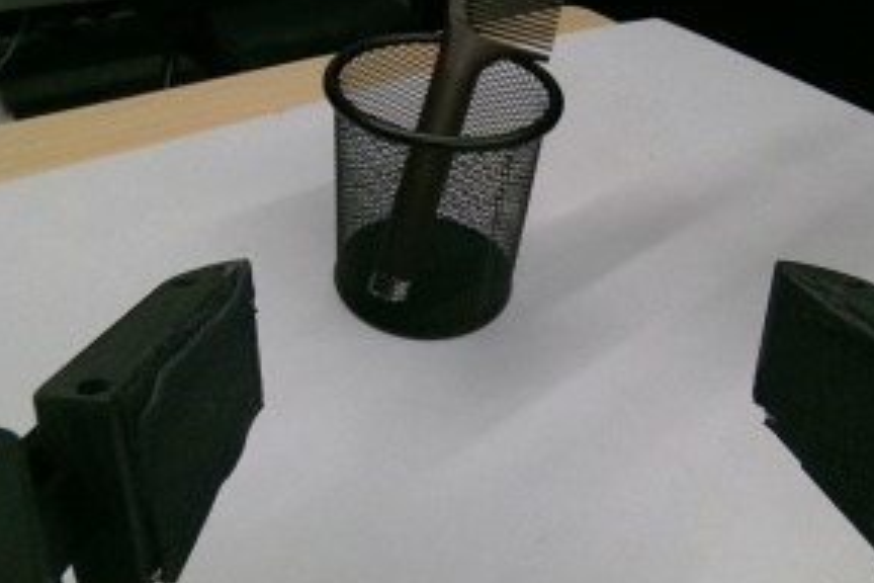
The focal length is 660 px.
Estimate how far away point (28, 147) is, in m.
0.387
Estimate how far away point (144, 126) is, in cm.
42.0
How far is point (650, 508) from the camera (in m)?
0.238
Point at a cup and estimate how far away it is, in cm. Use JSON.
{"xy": [438, 192], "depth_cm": 23.6}
